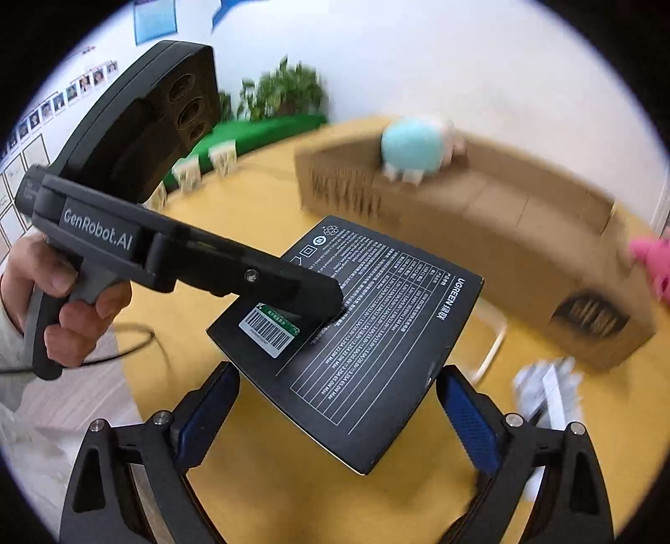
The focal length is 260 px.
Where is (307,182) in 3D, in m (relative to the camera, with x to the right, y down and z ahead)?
(-0.037, -0.138, 0.311)

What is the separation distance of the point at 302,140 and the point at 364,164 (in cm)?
40.4

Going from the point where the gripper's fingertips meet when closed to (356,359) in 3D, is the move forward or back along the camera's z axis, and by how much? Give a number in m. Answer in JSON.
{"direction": "back", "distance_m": 0.025}

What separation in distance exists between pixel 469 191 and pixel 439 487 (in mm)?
416

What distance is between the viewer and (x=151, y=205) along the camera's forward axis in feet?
1.425

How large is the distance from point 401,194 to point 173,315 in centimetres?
26.3

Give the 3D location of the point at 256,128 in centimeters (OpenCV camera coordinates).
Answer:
(-38.5, -77.0, 101.9)

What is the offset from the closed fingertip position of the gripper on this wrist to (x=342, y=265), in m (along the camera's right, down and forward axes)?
(0.002, -0.049, 0.006)

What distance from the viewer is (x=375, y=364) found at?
0.335ft

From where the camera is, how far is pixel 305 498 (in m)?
0.118

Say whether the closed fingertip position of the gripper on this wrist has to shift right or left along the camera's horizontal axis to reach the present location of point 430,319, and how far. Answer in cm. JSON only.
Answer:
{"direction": "right", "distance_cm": 4.1}

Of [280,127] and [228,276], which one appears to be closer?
[228,276]

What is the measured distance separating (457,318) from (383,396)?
50 mm

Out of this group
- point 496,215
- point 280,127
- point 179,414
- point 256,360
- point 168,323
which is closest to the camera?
point 179,414

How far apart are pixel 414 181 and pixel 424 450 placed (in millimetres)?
375

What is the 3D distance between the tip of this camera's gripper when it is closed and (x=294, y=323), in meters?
0.032

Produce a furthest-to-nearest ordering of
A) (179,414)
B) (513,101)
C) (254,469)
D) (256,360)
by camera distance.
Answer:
(513,101) > (254,469) > (256,360) > (179,414)

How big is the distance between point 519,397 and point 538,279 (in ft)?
0.317

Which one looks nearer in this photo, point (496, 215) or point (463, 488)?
point (463, 488)

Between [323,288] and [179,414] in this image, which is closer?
[179,414]

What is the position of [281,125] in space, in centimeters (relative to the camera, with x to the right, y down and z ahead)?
(-27.5, -81.6, 107.4)

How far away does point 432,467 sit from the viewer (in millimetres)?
126

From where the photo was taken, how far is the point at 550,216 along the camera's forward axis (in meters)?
0.319

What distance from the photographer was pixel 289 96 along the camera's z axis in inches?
40.11

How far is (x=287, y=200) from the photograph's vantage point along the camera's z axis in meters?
0.387

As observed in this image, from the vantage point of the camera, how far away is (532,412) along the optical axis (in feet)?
0.419

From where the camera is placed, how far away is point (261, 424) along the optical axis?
15.5cm
